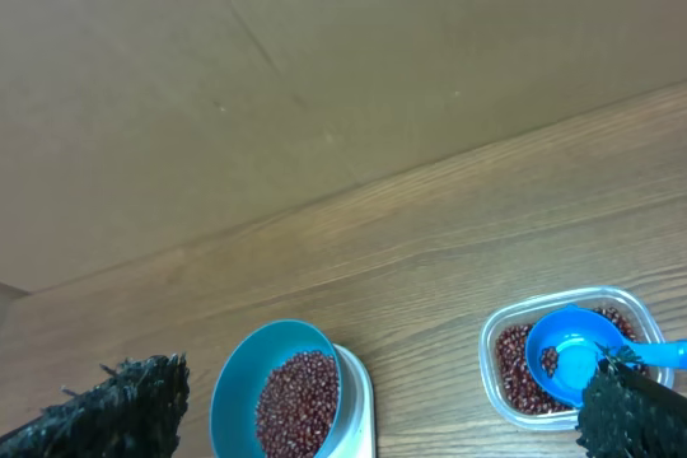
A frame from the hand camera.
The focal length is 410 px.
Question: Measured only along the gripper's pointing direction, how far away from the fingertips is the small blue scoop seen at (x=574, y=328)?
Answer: 26.5 cm

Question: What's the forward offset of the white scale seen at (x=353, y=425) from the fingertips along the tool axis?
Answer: 25.9 cm

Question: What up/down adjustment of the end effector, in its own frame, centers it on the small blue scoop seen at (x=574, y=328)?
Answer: down by 19.5 cm

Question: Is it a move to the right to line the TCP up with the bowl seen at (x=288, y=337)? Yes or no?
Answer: no

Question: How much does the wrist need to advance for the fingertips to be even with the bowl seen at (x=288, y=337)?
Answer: 32.9 cm

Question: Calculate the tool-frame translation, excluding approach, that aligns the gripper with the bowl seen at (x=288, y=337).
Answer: left by 12.8 cm / down by 26.1 cm

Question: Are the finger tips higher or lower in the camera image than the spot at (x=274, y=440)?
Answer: higher

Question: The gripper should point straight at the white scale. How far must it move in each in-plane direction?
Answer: left by 4.5 cm / down by 32.8 cm

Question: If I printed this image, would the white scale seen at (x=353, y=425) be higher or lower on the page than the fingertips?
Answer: lower

